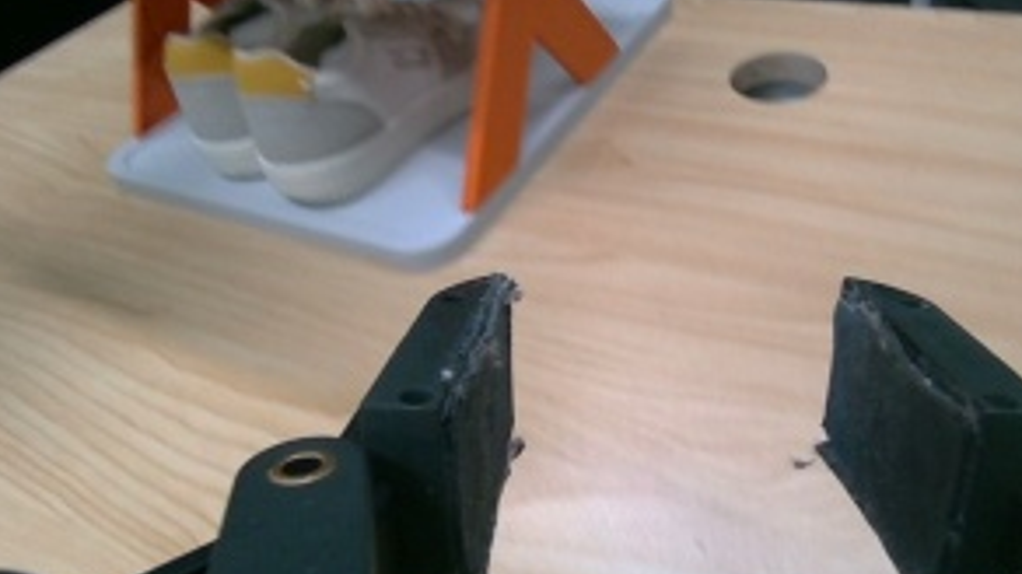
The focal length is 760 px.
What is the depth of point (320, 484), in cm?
6.8
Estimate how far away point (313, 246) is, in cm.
35.1
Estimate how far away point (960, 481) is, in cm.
7.5
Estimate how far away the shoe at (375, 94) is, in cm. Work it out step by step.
Real size ≈ 6.6 cm
Endpoints: (337, 17), (405, 155)
Size in the image = √((405 − 337)² + (155 − 17)²) = 154 px
Distance from the camera = focal length × real size ÷ size in the image = 760 × 6.6 ÷ 154 = 32.6 cm
